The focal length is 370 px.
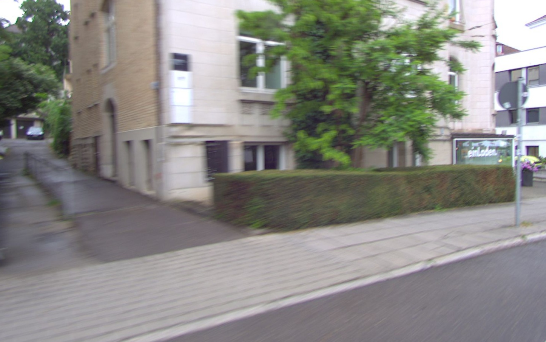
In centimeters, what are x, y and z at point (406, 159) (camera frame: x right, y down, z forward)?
(454, -38, 1303)

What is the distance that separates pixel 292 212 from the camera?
6865 mm

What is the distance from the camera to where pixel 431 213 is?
29.6 ft

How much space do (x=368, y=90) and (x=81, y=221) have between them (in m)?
8.63

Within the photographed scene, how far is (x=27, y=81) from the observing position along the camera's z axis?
2862 cm

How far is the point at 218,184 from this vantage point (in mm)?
7360

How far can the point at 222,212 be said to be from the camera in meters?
7.33

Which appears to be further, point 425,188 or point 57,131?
point 57,131

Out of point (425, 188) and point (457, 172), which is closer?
point (425, 188)

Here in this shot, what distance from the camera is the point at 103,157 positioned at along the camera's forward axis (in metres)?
15.4

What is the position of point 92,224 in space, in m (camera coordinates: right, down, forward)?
(-3.70, 1.05, 7.58)

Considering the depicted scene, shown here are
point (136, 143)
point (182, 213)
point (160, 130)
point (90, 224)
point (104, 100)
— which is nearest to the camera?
point (90, 224)

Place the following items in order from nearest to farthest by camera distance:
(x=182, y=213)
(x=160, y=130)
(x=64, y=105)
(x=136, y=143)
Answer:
(x=182, y=213), (x=160, y=130), (x=136, y=143), (x=64, y=105)

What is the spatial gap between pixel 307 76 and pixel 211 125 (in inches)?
111

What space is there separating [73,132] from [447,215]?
65.4 feet

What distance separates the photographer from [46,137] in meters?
46.9

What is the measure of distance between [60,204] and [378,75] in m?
9.09

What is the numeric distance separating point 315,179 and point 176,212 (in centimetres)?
332

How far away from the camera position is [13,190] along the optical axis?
40.4ft

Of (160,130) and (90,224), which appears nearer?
(90,224)

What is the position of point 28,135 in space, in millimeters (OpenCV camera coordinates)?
(-27423, -3833, 40835)

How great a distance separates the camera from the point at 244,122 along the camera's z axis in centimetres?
1064

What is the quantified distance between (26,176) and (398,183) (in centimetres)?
1628
